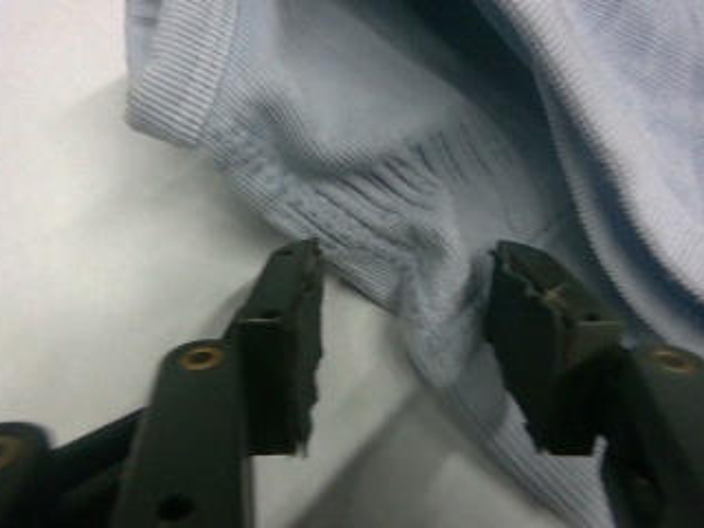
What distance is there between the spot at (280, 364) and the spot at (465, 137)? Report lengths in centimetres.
6.1 cm
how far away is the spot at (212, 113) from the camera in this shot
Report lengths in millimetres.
93 mm
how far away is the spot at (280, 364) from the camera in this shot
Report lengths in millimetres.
70 mm
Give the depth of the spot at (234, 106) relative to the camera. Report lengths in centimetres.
9.3 cm
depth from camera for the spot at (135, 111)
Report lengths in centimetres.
8.9 cm
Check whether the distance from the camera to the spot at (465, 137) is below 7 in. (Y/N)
Y
